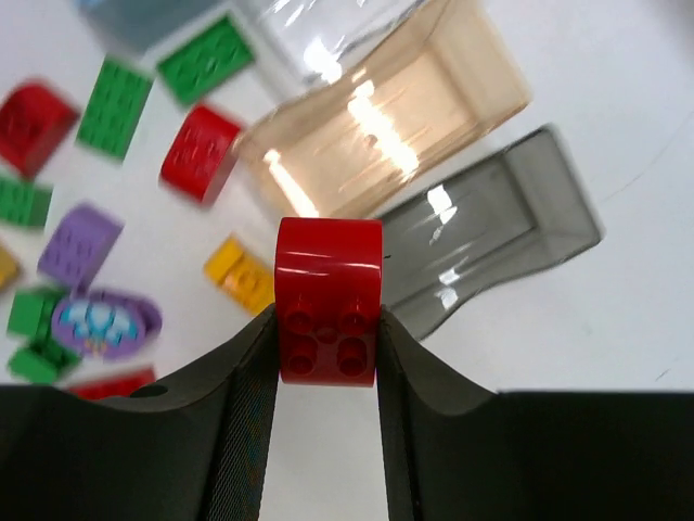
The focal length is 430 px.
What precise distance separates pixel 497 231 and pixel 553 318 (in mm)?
83

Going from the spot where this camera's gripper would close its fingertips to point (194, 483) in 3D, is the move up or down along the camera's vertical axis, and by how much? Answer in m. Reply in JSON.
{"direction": "down", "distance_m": 0.016}

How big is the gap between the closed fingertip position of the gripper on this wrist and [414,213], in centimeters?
18.3

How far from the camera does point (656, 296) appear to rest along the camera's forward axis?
0.331 meters

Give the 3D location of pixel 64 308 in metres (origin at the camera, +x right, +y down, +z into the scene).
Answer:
(-0.192, 0.028, 0.286)

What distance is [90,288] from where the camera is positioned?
1.033ft

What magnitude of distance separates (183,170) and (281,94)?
0.295ft

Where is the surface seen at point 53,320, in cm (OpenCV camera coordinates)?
(-20.0, 3.7, 28.6)

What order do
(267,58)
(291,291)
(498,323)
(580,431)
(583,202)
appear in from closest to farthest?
(580,431)
(291,291)
(583,202)
(267,58)
(498,323)

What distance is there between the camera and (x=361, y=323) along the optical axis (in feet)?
0.422

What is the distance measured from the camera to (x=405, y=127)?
0.307m

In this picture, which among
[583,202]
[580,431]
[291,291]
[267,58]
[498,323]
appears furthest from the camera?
[498,323]

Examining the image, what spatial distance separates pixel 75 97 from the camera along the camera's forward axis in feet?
0.975

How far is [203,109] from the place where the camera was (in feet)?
0.890

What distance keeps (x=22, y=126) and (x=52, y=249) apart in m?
0.083

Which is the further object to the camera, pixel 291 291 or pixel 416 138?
pixel 416 138

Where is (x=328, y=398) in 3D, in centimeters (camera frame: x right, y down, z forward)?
(-1.5, 10.3, 33.3)

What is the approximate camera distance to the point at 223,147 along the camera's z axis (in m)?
0.270

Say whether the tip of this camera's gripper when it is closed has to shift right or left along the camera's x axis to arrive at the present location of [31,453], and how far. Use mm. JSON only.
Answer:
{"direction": "left", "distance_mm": 19}

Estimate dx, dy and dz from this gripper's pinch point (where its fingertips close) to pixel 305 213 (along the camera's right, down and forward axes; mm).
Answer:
(-25, -56, 164)

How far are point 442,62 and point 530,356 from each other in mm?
232

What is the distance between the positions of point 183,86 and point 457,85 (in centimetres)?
19.2

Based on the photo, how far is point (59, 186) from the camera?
1.000 ft

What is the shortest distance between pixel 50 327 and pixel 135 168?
0.126 metres

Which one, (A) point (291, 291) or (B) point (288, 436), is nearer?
(A) point (291, 291)

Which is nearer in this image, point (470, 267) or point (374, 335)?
point (374, 335)

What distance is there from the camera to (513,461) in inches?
1.36
